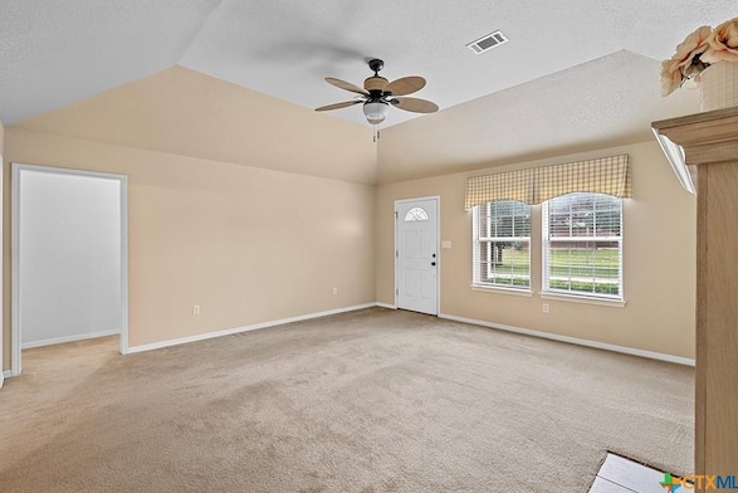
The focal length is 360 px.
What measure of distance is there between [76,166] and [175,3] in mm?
2725

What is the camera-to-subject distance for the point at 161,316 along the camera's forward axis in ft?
14.4

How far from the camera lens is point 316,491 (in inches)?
76.5

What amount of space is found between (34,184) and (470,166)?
589cm

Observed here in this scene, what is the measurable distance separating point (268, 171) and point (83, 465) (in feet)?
13.3

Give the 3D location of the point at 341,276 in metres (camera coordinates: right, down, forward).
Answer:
(-0.50, 0.53, 6.51)

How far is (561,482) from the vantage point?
2028 mm

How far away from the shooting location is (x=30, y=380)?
339cm

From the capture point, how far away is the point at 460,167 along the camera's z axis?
5643 mm

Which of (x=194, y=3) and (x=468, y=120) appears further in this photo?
(x=468, y=120)

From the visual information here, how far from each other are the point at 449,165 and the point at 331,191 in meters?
2.04

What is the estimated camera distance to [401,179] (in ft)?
21.4

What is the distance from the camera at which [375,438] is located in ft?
8.00

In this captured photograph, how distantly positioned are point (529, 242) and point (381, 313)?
2.70m

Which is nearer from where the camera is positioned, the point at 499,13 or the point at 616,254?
the point at 499,13

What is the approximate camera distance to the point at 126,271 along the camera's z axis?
4081 mm

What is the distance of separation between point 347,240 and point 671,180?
4.57m

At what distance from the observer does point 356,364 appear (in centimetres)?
383

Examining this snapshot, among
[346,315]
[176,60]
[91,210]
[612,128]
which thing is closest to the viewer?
[176,60]

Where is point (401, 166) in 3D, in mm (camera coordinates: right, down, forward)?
(548, -1346, 6080)

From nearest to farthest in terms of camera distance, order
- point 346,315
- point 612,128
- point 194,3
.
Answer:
point 194,3
point 612,128
point 346,315

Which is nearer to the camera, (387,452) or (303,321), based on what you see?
(387,452)

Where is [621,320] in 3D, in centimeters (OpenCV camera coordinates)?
(296, 86, 430)
